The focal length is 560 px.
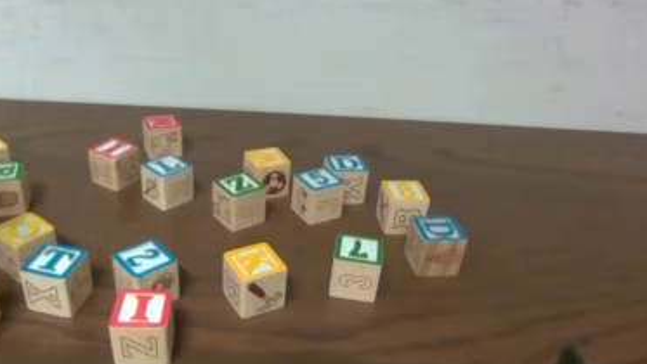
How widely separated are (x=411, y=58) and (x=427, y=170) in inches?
5.42

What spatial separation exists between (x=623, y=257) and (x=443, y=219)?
0.484ft

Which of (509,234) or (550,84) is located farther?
(550,84)

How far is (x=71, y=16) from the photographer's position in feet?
1.810

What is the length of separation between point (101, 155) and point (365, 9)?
297mm

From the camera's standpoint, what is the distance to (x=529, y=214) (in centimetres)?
47.9

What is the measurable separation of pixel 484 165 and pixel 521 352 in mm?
244

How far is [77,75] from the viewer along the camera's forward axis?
0.581 m

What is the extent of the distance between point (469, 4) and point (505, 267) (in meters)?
0.289

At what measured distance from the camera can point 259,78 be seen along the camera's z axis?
0.599 m

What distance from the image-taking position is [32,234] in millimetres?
332

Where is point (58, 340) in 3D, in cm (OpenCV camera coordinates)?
(-15.0, 9.0, 29.9)

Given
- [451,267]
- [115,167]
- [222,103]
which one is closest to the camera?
[451,267]

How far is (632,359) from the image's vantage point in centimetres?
34.2

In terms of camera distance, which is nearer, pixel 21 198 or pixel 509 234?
pixel 21 198

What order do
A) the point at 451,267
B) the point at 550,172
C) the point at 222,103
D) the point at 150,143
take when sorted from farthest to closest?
the point at 222,103 > the point at 550,172 > the point at 150,143 > the point at 451,267

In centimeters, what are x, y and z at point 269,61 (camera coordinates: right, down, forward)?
(-5.7, -12.4, 59.1)

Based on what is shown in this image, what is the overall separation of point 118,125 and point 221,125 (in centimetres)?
10.3

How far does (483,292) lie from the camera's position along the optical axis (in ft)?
1.253

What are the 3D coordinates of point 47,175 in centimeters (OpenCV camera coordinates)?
(-23.3, -0.6, 45.3)

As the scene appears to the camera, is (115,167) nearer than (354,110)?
Yes

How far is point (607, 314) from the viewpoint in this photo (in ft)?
1.236

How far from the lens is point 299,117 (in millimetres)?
611
